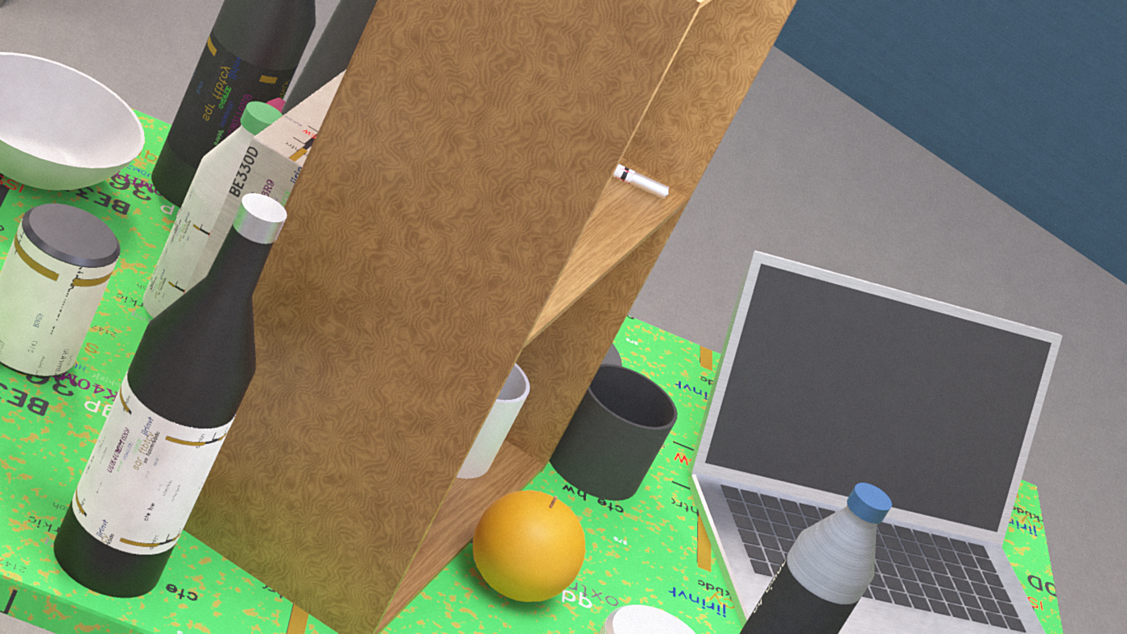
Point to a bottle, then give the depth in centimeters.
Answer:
[823, 570], 196.7 centimeters

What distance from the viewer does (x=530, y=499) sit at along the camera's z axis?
6.538 feet

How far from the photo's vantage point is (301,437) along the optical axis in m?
1.85

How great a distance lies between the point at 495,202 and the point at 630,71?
13.3 cm

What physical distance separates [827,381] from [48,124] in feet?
2.25

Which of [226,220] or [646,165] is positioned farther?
[646,165]

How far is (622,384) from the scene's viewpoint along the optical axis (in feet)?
7.27

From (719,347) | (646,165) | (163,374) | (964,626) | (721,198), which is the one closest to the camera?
(163,374)

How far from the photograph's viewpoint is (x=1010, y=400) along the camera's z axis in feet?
7.72

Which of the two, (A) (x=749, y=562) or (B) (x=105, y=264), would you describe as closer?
(B) (x=105, y=264)

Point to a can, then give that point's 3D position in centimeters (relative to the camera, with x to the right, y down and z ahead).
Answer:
(52, 287), at (-36.5, -2.1, 193.9)

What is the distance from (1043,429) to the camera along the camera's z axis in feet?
15.29

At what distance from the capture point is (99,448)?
1788 millimetres

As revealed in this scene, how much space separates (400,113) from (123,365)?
41.9 centimetres

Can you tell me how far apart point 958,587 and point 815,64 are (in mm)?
3328

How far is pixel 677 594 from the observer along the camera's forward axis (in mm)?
2114

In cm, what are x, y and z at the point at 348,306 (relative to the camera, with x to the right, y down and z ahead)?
(-14.3, -0.7, 180.0)

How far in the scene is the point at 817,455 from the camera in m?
2.29

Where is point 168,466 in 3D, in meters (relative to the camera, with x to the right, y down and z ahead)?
(-0.257, 0.097, 1.765)
